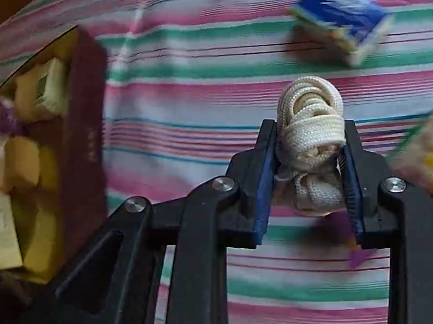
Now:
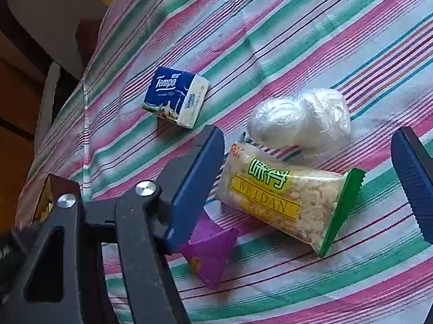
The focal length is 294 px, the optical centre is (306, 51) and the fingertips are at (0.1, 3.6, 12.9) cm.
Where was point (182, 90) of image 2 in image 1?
[367, 21]
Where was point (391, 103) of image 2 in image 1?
out of view
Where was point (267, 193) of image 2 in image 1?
out of view
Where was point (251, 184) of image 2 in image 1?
out of view
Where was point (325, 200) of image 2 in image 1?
out of view
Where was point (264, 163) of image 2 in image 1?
out of view
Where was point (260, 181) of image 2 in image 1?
out of view
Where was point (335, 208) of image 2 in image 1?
out of view
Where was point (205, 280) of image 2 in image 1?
[354, 254]
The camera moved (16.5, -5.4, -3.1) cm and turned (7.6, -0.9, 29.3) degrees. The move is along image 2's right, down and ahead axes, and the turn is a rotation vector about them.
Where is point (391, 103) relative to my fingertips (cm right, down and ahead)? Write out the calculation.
In image 1: out of view, so can't triangulate
Estimated depth ≈ 19.3 cm
Right of the camera ≈ 5.8 cm
Down from the camera ≈ 3.6 cm
From the fingertips = (right, down, depth) − fingertips = (5.8, 3.6, 19.3) − (0.1, 3.6, 12.9) = (5.7, 0.0, 6.4) cm
Would closing now pinch that exact spot? no
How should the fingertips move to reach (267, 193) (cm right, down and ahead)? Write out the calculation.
In image 1: out of view, so can't triangulate
Estimated depth ≈ 17.3 cm
Right of the camera ≈ -2.5 cm
Down from the camera ≈ 9.2 cm
From the fingertips = (right, down, depth) − fingertips = (-2.5, 9.2, 17.3) − (0.1, 3.6, 12.9) = (-2.6, 5.6, 4.4) cm
Would closing now pinch that exact spot? no
